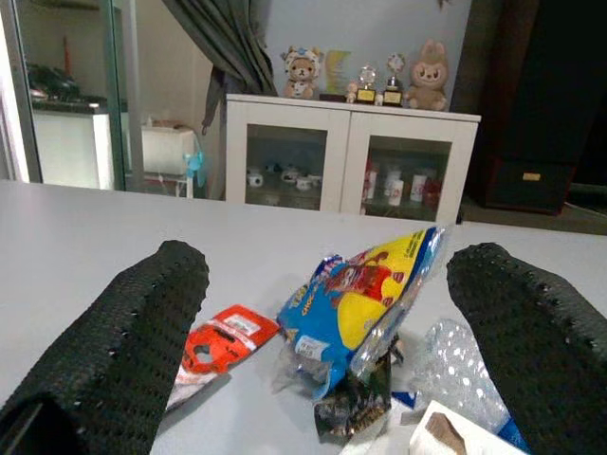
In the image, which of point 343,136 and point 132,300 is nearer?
point 132,300

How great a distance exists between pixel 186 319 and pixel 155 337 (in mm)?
14

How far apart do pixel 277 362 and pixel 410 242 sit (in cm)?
14.0

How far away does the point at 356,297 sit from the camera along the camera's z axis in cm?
24.6

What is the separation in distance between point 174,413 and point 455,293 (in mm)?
214

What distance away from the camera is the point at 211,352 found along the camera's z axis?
0.942 feet

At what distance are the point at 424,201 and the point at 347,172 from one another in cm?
26.0

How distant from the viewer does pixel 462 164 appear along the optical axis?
1.094 meters

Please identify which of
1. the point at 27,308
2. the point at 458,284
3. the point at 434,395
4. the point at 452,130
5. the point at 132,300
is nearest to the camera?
the point at 132,300

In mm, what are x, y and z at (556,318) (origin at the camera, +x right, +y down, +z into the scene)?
(48, 18, 72)

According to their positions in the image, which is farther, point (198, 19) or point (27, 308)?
point (198, 19)

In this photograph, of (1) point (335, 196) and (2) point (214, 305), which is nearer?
(2) point (214, 305)

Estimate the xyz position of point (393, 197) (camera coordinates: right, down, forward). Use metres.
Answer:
(0.273, -0.084, 1.156)

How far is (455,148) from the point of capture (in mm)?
1075

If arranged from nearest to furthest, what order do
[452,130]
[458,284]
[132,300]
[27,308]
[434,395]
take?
1. [132,300]
2. [458,284]
3. [434,395]
4. [27,308]
5. [452,130]

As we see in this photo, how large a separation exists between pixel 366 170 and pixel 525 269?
1063 millimetres

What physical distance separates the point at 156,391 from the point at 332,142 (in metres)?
1.051

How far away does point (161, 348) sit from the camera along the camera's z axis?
0.237 ft

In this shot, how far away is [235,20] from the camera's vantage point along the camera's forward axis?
1272 mm

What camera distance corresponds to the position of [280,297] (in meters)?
0.391

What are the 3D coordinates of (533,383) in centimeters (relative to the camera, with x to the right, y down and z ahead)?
(4.5, 3.1, 7.5)

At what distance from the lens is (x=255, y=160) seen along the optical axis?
45.19 inches

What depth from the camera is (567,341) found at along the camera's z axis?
0.071 metres
